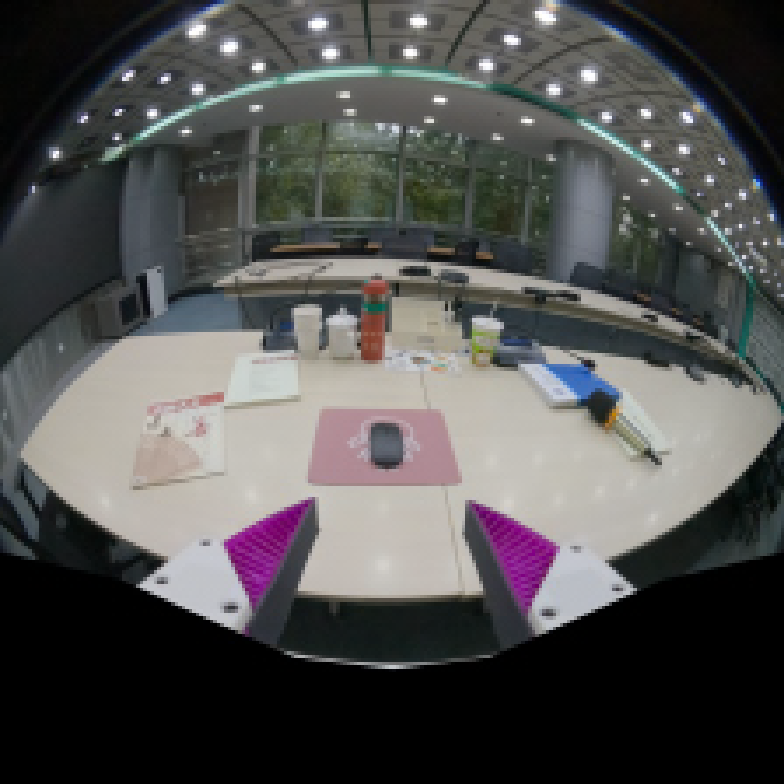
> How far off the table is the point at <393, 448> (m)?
Measured up from the table, the point at <393, 448> is at 0.017 metres.
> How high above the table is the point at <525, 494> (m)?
Relative to the table, the height of the point at <525, 494> is 0.000 metres.
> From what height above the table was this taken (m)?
The lens's height over the table is 0.390 metres.
